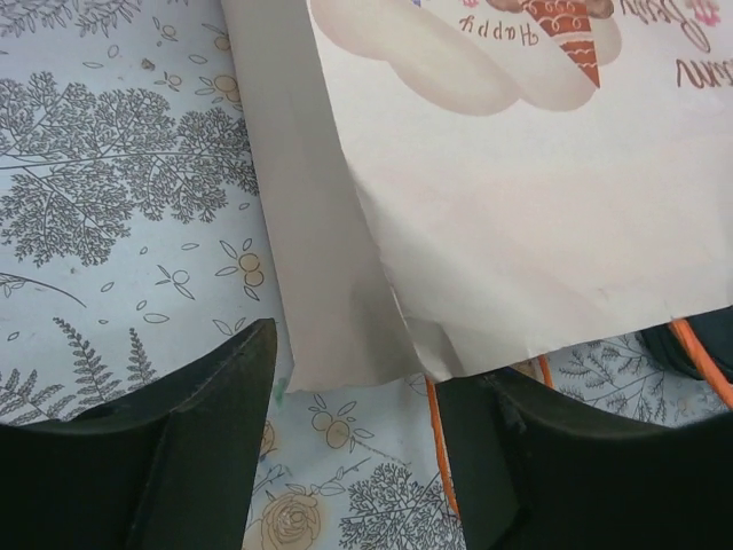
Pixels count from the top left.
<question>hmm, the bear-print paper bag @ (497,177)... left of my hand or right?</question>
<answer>Pretty sure it's right.</answer>
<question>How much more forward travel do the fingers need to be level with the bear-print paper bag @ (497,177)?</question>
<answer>13 mm ahead.</answer>
